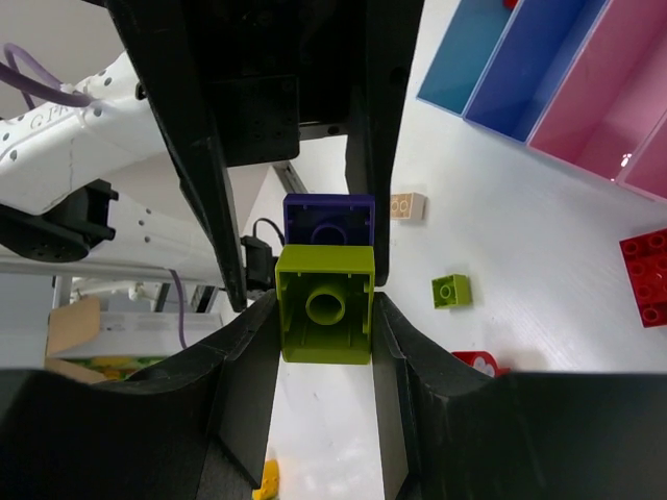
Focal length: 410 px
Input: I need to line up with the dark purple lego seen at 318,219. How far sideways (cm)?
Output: 0.3 to the left
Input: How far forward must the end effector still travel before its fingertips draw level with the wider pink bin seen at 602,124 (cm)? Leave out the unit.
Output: 20.8
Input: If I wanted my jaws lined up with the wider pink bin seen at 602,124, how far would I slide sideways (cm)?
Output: 21.6 to the right
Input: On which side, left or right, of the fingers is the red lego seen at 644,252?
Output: right
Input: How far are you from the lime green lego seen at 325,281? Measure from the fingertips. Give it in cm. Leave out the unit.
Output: 1.7
